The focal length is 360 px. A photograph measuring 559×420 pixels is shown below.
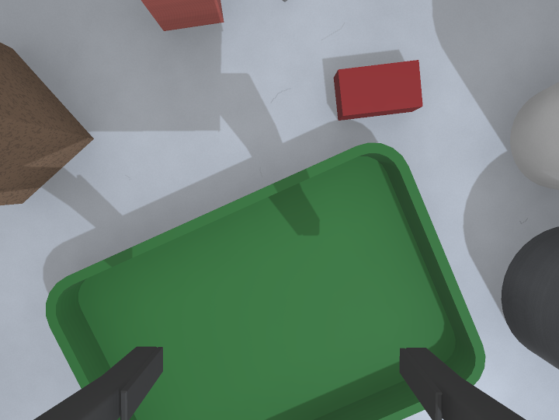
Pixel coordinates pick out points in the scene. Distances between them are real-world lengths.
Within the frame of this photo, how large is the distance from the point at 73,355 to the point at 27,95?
0.143 m

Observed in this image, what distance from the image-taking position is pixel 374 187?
223 mm

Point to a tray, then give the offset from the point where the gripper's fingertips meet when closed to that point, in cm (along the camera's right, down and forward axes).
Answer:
(279,301), offset (0.0, -0.4, 7.9)

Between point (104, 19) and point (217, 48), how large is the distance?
0.069 metres

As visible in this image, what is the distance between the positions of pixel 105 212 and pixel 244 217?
0.087 m

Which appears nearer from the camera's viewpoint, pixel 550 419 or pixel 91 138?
pixel 91 138

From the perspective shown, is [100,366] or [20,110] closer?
[20,110]

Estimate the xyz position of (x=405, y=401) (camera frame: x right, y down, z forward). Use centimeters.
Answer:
(7.5, 11.4, 21.5)

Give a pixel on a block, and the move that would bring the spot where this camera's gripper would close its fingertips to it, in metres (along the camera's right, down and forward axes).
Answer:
(378,90), offset (0.056, -0.130, 0.057)

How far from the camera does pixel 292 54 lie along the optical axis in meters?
0.220

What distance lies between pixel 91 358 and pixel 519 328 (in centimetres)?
26.1

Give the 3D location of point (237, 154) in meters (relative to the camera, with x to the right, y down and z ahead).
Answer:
(-0.026, -0.034, 0.224)

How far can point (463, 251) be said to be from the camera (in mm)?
230

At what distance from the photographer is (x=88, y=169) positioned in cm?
22.4

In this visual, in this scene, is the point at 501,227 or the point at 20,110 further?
the point at 501,227

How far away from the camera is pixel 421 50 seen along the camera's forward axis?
22.0 cm

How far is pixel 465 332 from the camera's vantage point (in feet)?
0.688

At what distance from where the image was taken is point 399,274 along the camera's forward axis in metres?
0.228

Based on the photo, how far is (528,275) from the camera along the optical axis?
213 mm
